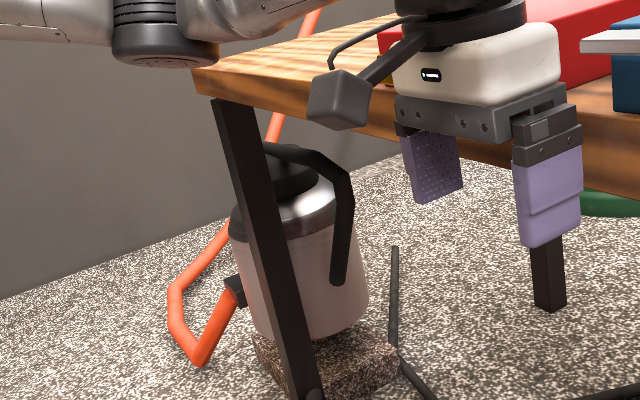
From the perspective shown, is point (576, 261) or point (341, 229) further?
point (576, 261)

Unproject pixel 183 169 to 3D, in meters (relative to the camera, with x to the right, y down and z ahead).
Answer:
(-0.604, -0.135, 2.691)

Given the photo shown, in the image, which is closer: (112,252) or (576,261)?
(576,261)

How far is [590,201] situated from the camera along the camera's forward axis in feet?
6.79

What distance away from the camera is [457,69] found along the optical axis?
12.86 inches

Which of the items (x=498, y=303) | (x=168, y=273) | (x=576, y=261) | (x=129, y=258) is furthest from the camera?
(x=129, y=258)

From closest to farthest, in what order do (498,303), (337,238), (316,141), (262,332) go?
1. (337,238)
2. (262,332)
3. (498,303)
4. (316,141)

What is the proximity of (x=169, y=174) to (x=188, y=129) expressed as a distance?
214 millimetres

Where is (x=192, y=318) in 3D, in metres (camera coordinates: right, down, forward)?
(-0.419, 0.389, 1.996)

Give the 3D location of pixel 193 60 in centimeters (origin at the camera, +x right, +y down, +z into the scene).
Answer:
(-11.8, -13.0, 56.5)

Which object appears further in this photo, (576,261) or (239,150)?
(576,261)

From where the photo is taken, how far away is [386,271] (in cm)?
202.3

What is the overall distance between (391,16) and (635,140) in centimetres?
95.4

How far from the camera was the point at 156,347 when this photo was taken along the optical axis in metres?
1.87

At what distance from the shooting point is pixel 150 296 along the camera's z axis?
2.22 metres

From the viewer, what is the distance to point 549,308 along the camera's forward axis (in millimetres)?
1612

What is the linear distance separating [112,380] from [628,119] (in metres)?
1.71

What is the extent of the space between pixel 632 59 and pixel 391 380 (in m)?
1.27

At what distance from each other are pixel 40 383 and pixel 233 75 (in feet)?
4.47

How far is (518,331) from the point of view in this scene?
1.57 m

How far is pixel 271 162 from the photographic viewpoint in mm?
1337

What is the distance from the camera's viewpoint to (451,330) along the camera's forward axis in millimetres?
1638

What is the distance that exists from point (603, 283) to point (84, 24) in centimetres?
158.3
